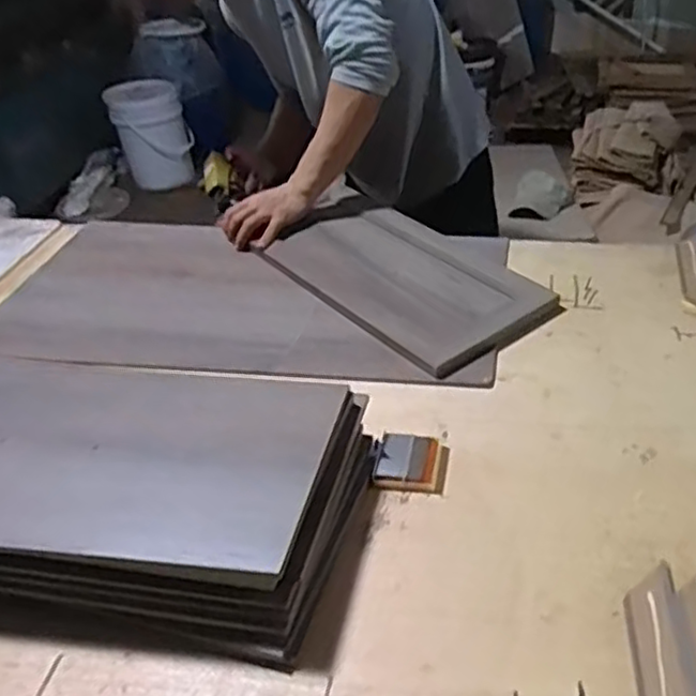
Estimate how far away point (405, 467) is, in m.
0.77
